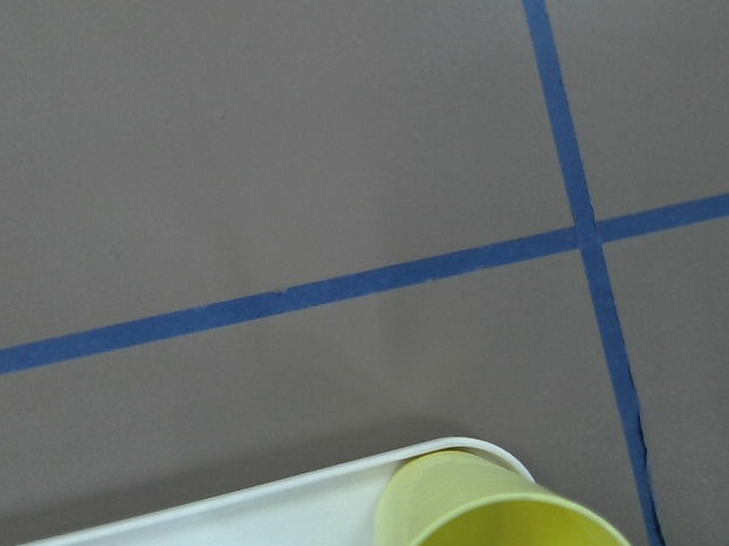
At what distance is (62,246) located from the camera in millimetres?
218

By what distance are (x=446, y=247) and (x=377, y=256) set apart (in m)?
0.030

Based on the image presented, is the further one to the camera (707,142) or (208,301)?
(707,142)

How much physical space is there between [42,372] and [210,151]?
4.35 inches

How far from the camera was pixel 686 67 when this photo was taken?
24.4 centimetres

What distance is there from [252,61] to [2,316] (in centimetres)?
14.4

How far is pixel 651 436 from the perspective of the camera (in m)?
0.233

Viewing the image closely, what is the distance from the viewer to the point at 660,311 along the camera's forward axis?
0.777ft

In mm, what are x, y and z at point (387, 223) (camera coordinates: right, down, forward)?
(10, -21, 229)

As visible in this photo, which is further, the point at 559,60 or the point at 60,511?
the point at 559,60

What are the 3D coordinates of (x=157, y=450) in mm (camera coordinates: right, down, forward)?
(-82, 71, 216)

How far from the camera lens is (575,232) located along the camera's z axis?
0.772 ft

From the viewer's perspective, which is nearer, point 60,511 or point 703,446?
point 60,511

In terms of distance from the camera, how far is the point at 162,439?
0.217 metres

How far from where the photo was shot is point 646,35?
0.243 m

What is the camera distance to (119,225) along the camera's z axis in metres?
0.220

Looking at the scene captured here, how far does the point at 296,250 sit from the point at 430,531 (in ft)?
0.392

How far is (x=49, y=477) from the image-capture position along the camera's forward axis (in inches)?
8.37

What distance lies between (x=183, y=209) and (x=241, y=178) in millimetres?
27

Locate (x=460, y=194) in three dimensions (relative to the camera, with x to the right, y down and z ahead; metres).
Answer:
(0.041, -0.033, 0.232)

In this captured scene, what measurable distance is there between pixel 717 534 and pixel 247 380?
0.213m
